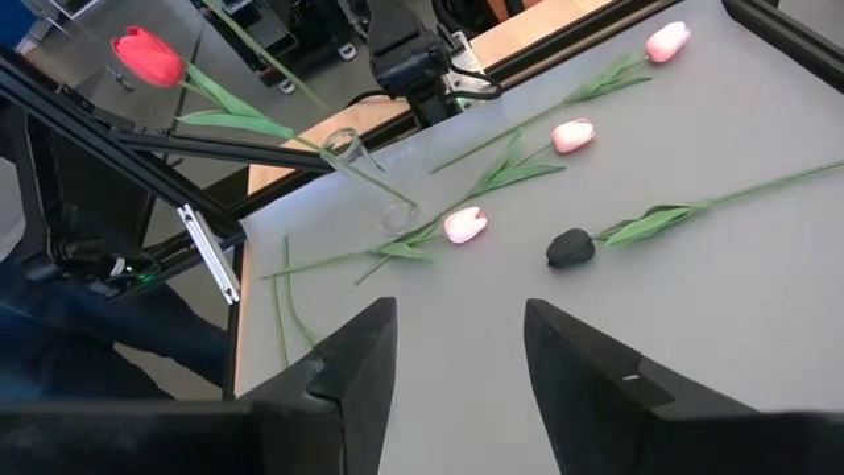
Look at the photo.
**If the picture were reflected across its vertical centre line, is the black tulip at pixel (570, 251) then to the left or right of the red tulip at pixel (145, 53)?
1) left
2) right**
1

**On which side of the red tulip at pixel (145, 53), right or left as the camera sees it, should a brace go so it doesn't tip when the gripper pushes it sideways?
1) left
2) right**
1

**If I pad the canvas so the black tulip at pixel (570, 251) ends up centred, which side needs no padding, left or right?
1) left
2) right**
1

